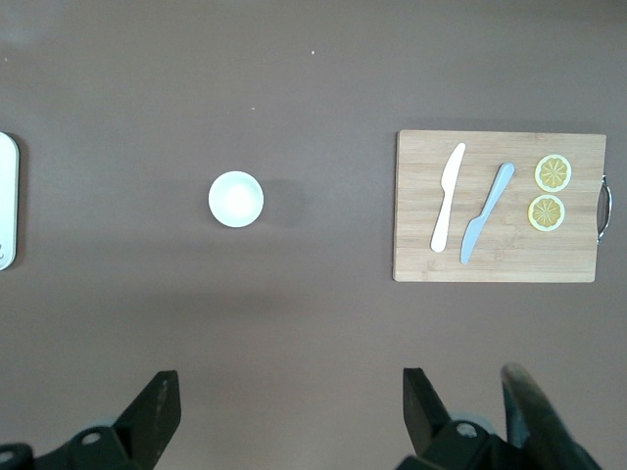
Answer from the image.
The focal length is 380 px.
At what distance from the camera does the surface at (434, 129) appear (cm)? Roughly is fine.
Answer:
Estimated at 60 cm.
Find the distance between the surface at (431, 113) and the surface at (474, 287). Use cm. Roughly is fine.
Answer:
Approximately 29 cm.
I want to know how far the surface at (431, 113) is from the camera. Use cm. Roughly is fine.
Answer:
Maybe 59 cm.
